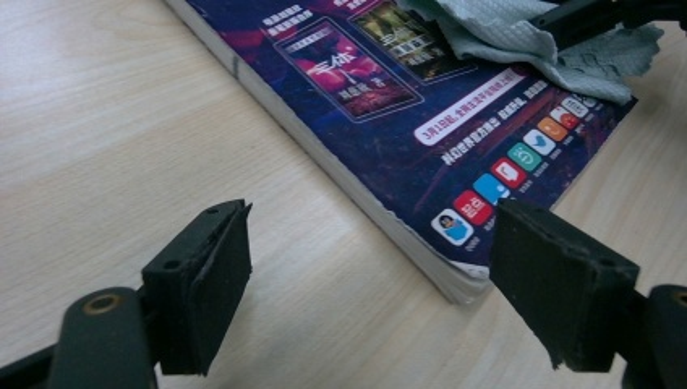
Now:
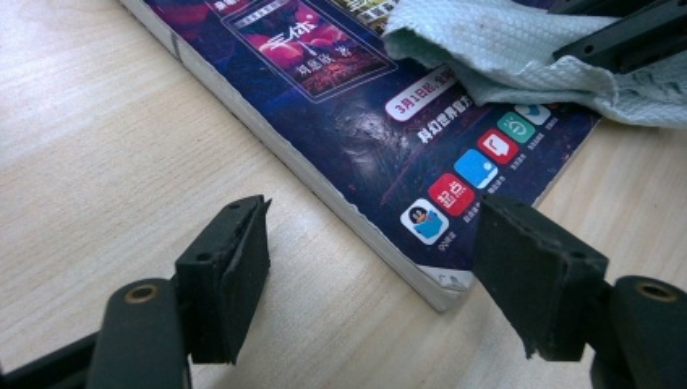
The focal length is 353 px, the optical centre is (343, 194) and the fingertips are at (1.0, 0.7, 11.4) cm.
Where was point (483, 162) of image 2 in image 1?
[497, 185]
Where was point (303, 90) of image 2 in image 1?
[345, 111]
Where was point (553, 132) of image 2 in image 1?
[556, 161]
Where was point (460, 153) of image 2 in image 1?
[478, 175]
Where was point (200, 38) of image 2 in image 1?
[257, 60]
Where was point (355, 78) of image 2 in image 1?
[389, 106]
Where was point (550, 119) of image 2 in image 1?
[554, 150]
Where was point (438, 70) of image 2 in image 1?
[456, 105]
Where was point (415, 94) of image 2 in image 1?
[438, 124]
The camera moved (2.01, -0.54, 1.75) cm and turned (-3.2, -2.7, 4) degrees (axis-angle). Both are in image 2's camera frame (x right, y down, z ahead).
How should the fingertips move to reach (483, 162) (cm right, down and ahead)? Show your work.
Same point in image 1: (497, 185)
Lens distortion: small
Without the rotation = (497, 185) rotated by (3.2, 2.7, -4) degrees = (516, 153)
Shift in x = 516 − 483 = 33 px
Pixels from centre = 516 − 343 = 173 px
Depth = (focal length × move right − pixels from centre × move ahead) / shift = (353 × 2.01 − 173 × 1.75) / 33 = (709.53 − 302.75) / 33 = 406.78 / 33 = 12.3 cm
Right of the camera = (x − centre x) × depth / focal length = (483 − 343) × 12.3 / 353 = 4.9 cm
Down from the camera = (y − centre y) × depth / focal length = (162 − 194) × 12.3 / 353 = -1.1 cm
From the fingertips = (right, down, depth) − fingertips = (4.9, -1.1, 12.3) − (1.0, 0.7, 11.4) = (3.9, -1.8, 0.9) cm
If I closed now, would that point be between the fingertips? maybe
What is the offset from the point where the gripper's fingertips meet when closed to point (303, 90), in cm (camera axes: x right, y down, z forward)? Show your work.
Same point in image 1: (345, 111)
Lens distortion: small
Without the rotation = (345, 111) rotated by (3.2, 2.7, -4) degrees = (355, 89)
Shift in x = 355 − 303 = 52 px
Pixels from centre = 355 − 343 = 12 px
Depth = (focal length × move right − pixels from centre × move ahead) / shift = (353 × 2.01 − 12 × 1.75) / 52 = (709.53 − 21) / 52 = 688.53 / 52 = 13.2 cm
Right of the camera = (x − centre x) × depth / focal length = (303 − 343) × 13.2 / 353 = -1.5 cm
Down from the camera = (y − centre y) × depth / focal length = (90 − 194) × 13.2 / 353 = -3.9 cm
From the fingertips = (right, down, depth) − fingertips = (-1.5, -3.9, 13.2) − (1.0, 0.7, 11.4) = (-2.5, -4.6, 1.8) cm
If I closed now, would that point be between the fingertips? no
